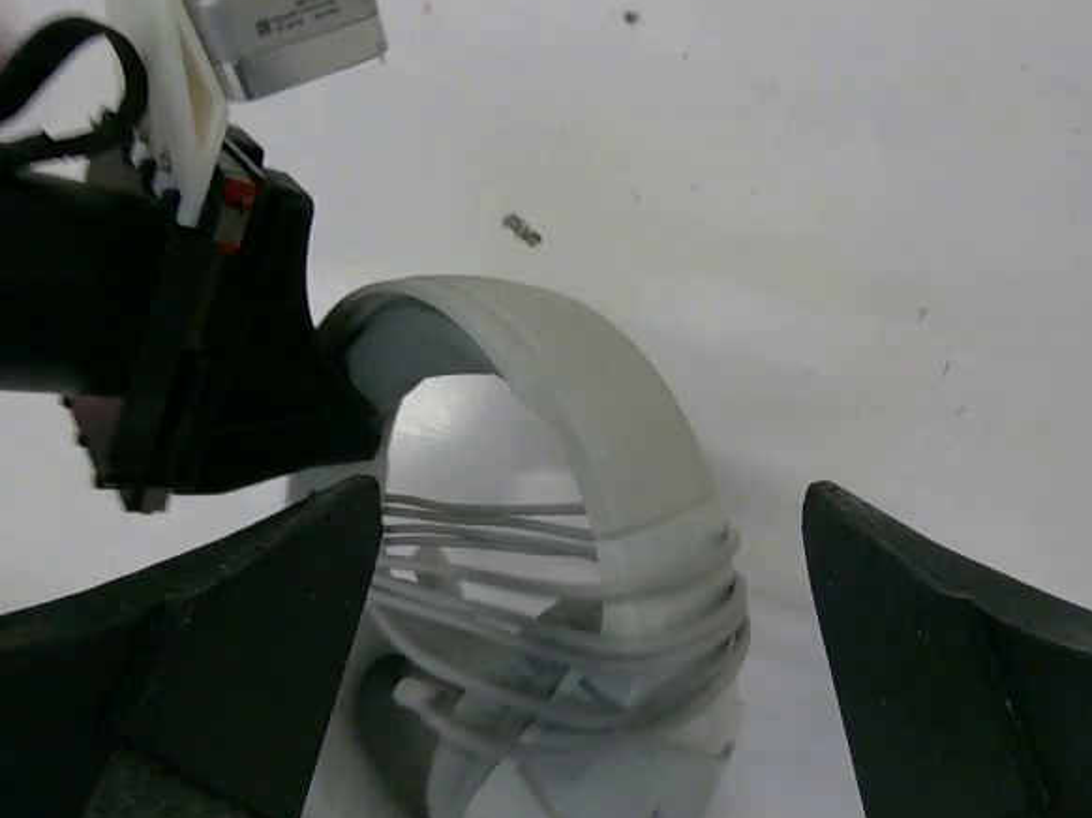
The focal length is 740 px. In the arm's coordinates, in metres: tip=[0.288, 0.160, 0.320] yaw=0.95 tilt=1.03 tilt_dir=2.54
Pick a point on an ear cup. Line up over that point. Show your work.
Ear cup: pixel (460, 772)
Where the gripper would land: (596, 498)
Gap right in the picture ≈ -0.035 m
Gap up in the picture ≈ -0.069 m
Picture right, in the arm's axes = (cos(yaw), sin(yaw)) = (cos(0.95), sin(0.95)) = (0.582, 0.813)
Picture up, in the arm's axes = (-sin(yaw), cos(yaw)) = (-0.813, 0.582)
Move = gap right × picture right + gap up × picture up = -0.035 × (0.582, 0.813) + (-0.069) × (-0.813, 0.582) = (0.036, -0.069) m
New position = tip + move = (0.288, 0.160) + (0.036, -0.069) = (0.324, 0.091) m
Distance to move = √(0.036² + (-0.069)²) = 0.078 m
Lined up to begin with (within 0.02 m)? 0.078 ≥ 0.02, so no
